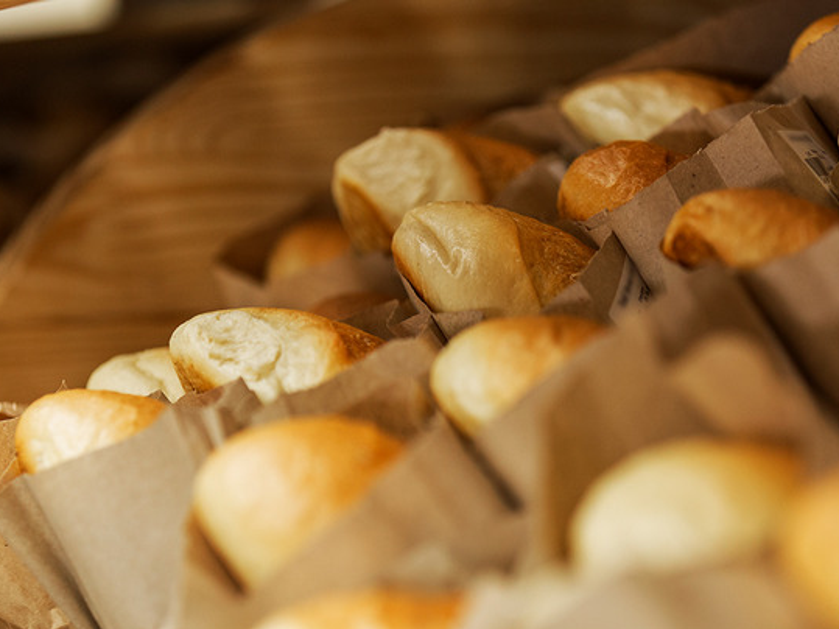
From the camera, how far is the bread in paper sleeve seen at (484,259) (cm)? Tell me briefly. About 90.1 cm from the camera.
For this image, determine the depth of the bread loaf seen at (682,506). In cm, please. Tell me briefly. That's 61.7 cm.
Based on this photo, what's the distance between the spot at pixel (687,327) and the bread loaf seen at (682,506) (cm)? Tell me briefly. It comes to 11.7 cm.
